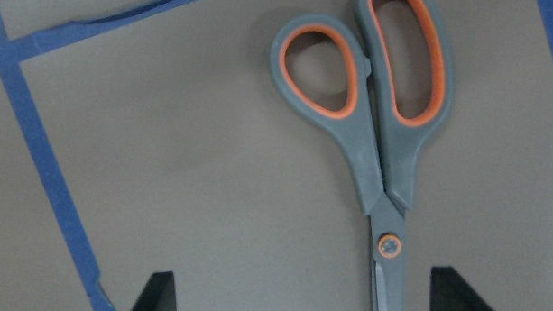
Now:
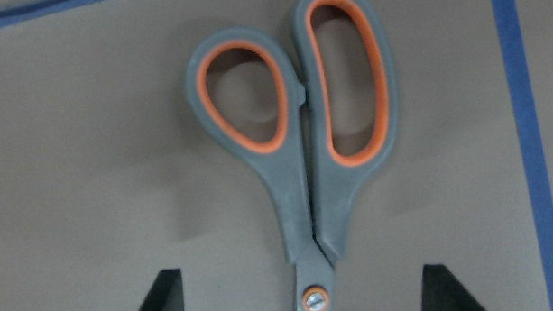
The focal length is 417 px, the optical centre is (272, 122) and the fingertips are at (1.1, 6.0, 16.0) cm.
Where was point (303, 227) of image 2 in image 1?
[374, 182]
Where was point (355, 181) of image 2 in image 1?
[419, 139]
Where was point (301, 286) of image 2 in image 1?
[376, 233]
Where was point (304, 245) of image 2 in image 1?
[377, 197]
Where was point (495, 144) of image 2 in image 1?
[542, 103]
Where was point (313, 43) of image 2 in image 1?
[375, 22]
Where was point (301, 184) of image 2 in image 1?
[372, 144]
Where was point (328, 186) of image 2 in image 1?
[395, 144]
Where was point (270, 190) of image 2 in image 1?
[344, 151]
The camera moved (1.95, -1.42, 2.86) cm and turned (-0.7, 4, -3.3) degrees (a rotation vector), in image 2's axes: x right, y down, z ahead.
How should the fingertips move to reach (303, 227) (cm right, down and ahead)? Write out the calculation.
In image 1: (374, 182)
Lens distortion: small
Without the rotation = (374, 182) rotated by (0.7, -4, 3.3) degrees = (340, 181)
Disparity in y = 181 − 227 = -46 px
Pixels from centre = 181 − 122 = 59 px
Depth = (focal length × move down − pixels from centre × move ahead) ÷ disparity = (417 × (-1.42) − 59 × 2.86) ÷ (-46) = (-592.14 − 168.74) ÷ (-46) = -760.88 ÷ (-46) = 16.5 cm
Right of the camera = (x − centre x) × depth ÷ focal length = (303 − 272) × 16.5 ÷ 417 = 1.2 cm
Down from the camera = (y − centre y) × depth ÷ focal length = (227 − 122) × 16.5 ÷ 417 = 4.2 cm
From the fingertips = (right, down, depth) − fingertips = (1.2, 4.2, 16.5) − (1.1, 6.0, 16.0) = (0.1, -1.8, 0.5) cm
Would closing now pinch that exact spot? maybe
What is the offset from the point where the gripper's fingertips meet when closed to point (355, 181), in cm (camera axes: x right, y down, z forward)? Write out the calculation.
In image 1: (419, 139)
Lens distortion: small
Without the rotation = (419, 139) rotated by (0.7, -4, 3.3) degrees = (386, 141)
Disparity in y = 141 − 181 = -40 px
Pixels from centre = 141 − 122 = 19 px
Depth = (focal length × move down − pixels from centre × move ahead) ÷ disparity = (417 × (-1.42) − 19 × 2.86) ÷ (-40) = (-592.14 − 54.34) ÷ (-40) = -646.48 ÷ (-40) = 16.2 cm
Right of the camera = (x − centre x) × depth ÷ focal length = (355 − 272) × 16.2 ÷ 417 = 3.2 cm
Down from the camera = (y − centre y) × depth ÷ focal length = (181 − 122) × 16.2 ÷ 417 = 2.3 cm
From the fingertips = (right, down, depth) − fingertips = (3.2, 2.3, 16.2) − (1.1, 6.0, 16.0) = (2.1, -3.7, 0.2) cm
Would closing now pinch that exact spot? no
